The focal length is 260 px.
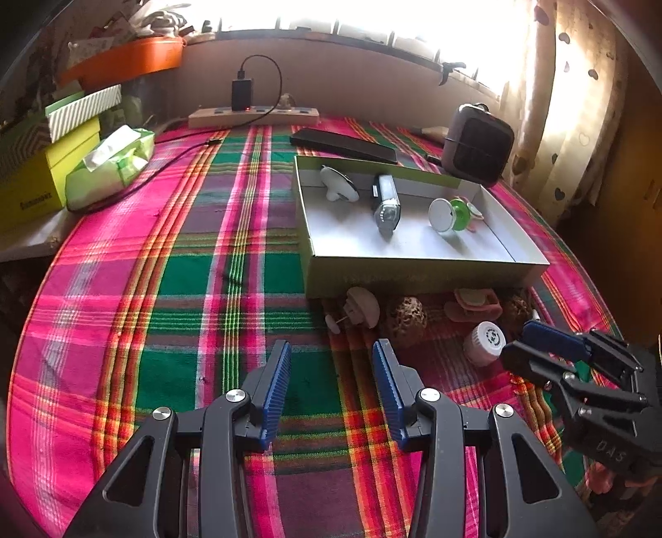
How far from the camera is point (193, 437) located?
61 mm

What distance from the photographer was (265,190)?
0.775ft

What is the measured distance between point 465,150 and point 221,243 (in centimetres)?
38.2

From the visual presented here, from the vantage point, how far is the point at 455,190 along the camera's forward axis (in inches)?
10.92

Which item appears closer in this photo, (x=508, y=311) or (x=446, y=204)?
(x=508, y=311)

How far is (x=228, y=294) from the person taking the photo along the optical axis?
0.503 feet

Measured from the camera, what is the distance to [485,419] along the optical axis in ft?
0.21

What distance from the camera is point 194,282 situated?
154 mm

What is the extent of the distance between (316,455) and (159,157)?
390 millimetres

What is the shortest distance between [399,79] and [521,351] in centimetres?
66.1

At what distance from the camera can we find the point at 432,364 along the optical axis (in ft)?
0.47

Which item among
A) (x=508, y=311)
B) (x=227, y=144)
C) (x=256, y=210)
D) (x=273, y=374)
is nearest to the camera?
(x=273, y=374)

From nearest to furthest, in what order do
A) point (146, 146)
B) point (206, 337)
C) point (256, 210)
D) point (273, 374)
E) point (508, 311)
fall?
point (273, 374) → point (206, 337) → point (508, 311) → point (256, 210) → point (146, 146)

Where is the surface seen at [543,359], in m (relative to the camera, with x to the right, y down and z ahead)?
(0.118, 0.043, 0.100)

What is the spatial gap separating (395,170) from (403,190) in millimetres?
28

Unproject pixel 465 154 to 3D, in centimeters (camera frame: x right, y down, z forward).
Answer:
(21.9, -20.6, 33.4)

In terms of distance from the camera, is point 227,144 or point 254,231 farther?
point 227,144

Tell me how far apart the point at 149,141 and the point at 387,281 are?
1.158 ft

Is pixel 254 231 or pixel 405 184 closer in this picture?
pixel 254 231

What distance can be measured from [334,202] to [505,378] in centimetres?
21.2

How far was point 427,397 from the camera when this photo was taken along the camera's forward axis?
7.5 centimetres

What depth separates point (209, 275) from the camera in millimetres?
160

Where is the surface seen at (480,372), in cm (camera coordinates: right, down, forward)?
(10.0, 6.1, 14.2)
